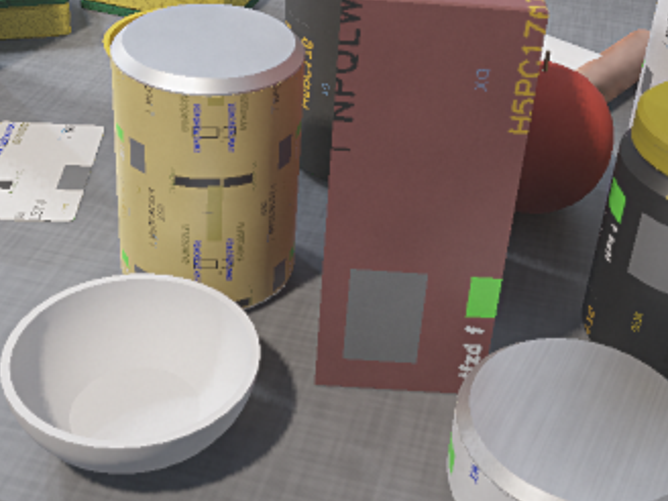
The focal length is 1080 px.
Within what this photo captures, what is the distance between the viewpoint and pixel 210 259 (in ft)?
1.402

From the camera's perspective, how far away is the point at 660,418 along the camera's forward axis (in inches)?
14.45

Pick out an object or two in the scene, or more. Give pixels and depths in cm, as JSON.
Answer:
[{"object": "box", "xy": [424, 139], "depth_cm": 35.4}]

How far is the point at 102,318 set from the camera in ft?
1.367

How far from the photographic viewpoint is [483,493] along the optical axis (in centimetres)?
35.3

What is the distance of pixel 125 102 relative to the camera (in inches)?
15.77

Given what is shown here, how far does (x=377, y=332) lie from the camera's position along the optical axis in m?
0.404
